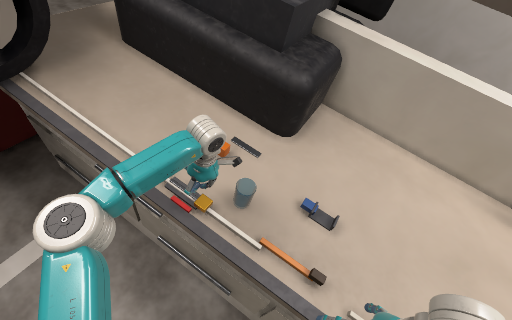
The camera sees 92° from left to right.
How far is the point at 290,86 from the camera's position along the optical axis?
0.95m

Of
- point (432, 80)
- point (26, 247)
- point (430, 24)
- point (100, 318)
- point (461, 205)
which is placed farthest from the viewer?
point (430, 24)

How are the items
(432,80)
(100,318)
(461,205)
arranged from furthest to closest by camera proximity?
(461,205) > (432,80) > (100,318)

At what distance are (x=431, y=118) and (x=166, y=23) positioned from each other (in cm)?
124.3

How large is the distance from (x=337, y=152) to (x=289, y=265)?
582 millimetres

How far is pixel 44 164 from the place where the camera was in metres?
1.82

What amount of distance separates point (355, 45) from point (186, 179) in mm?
921

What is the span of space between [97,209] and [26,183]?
184.9 centimetres

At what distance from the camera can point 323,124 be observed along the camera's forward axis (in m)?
1.25

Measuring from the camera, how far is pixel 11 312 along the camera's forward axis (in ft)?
4.24

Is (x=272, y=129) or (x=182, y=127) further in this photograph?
(x=272, y=129)

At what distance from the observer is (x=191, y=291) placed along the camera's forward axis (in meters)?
1.52

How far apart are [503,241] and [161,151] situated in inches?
53.71

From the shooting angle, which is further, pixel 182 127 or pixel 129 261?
pixel 129 261

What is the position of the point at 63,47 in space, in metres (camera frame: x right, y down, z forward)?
(-0.924, -0.540, 1.200)

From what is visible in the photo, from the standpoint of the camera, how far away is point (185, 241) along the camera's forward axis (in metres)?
1.16

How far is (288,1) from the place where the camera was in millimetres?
882

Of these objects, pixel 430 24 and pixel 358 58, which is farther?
pixel 430 24

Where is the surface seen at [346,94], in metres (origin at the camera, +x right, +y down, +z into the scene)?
(0.456, -0.330, 1.258)

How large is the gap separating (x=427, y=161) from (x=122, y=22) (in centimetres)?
166.3

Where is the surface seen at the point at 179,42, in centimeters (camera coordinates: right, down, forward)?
(-34.1, -52.4, 111.4)

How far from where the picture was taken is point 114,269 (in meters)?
1.50

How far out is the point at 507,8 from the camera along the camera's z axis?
876 millimetres
